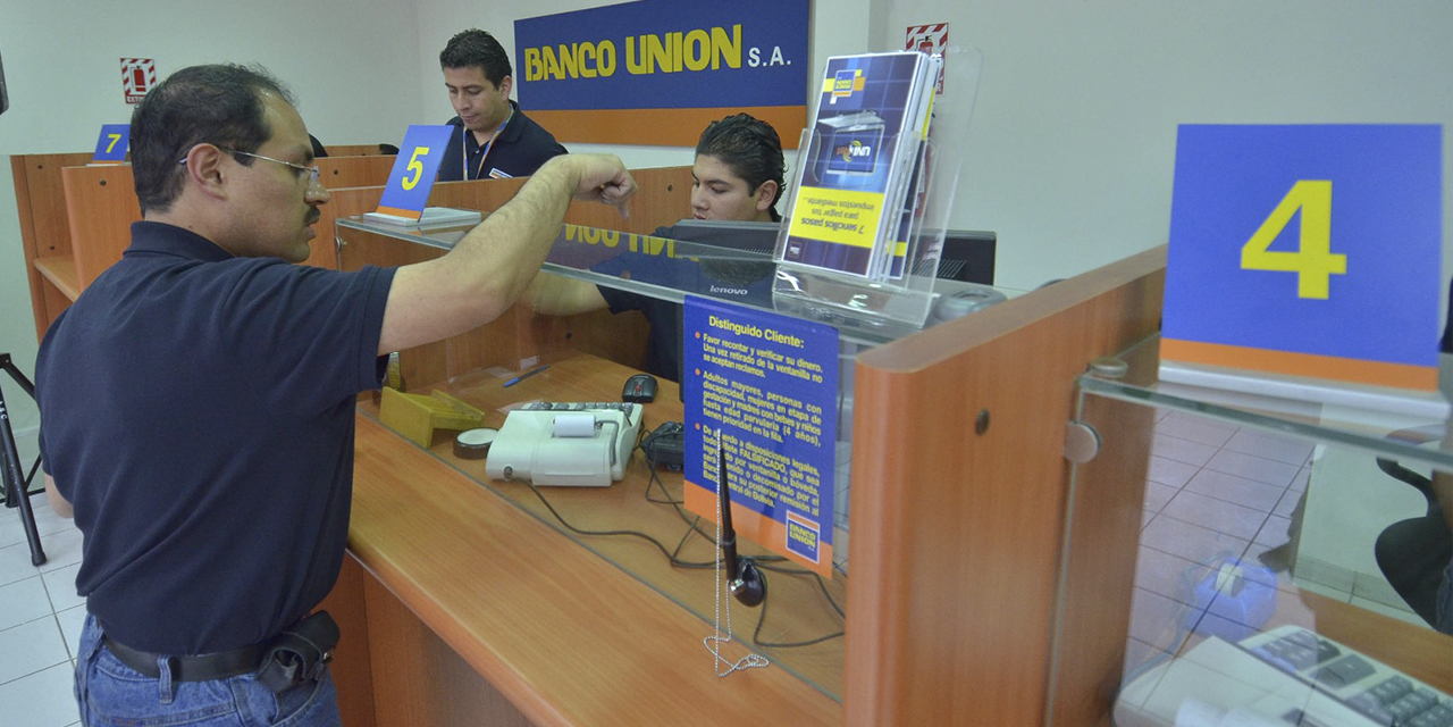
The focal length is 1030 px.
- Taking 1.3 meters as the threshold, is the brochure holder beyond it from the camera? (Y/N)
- N.
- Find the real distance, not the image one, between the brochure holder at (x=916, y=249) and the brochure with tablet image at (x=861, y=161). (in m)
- Around 0.091 meters.
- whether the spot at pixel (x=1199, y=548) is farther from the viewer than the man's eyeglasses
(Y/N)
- N.
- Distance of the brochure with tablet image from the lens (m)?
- Around 0.878 meters.
